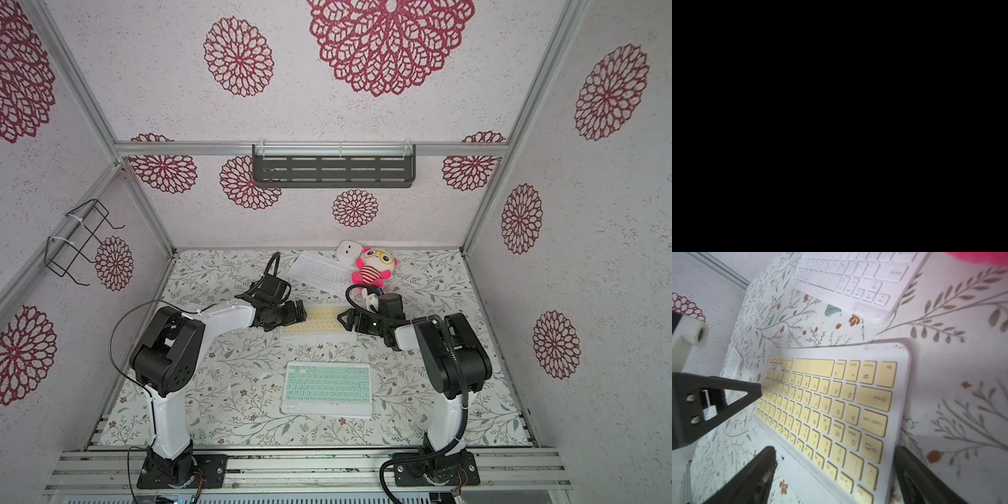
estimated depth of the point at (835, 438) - 5 inches
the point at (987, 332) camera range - 3 inches
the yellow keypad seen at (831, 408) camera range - 6 inches
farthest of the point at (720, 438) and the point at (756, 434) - the point at (720, 438)
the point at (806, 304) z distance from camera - 9 inches
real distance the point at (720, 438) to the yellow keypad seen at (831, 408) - 16 inches
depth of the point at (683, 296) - 19 inches
